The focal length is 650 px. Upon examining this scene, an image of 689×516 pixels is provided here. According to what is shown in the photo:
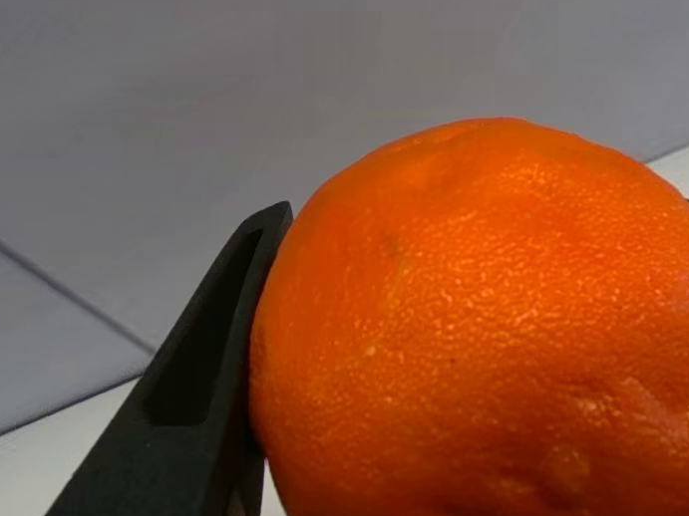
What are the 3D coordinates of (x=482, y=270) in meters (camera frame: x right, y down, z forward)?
(0.015, 0.001, 0.066)

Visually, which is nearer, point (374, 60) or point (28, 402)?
point (374, 60)

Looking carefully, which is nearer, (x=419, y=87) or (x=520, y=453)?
(x=520, y=453)

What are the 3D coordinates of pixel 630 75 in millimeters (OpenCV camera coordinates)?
(128, -82, 272)

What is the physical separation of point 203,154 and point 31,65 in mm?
61

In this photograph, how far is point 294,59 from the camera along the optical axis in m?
0.202

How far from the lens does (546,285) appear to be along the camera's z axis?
0.212ft

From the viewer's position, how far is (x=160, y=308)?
303mm

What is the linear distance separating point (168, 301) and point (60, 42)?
14.7cm

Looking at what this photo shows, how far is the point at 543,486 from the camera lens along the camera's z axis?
6.2 centimetres

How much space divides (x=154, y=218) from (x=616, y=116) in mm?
214

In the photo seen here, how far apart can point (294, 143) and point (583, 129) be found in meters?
0.149

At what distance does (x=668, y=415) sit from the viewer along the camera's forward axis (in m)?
0.062

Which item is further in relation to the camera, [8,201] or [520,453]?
[8,201]

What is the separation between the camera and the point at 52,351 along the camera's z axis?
30.4 cm

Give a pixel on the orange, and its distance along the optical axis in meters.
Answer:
(507, 362), 0.062 meters

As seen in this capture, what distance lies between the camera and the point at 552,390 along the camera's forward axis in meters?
0.061

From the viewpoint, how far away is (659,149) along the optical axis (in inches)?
13.71
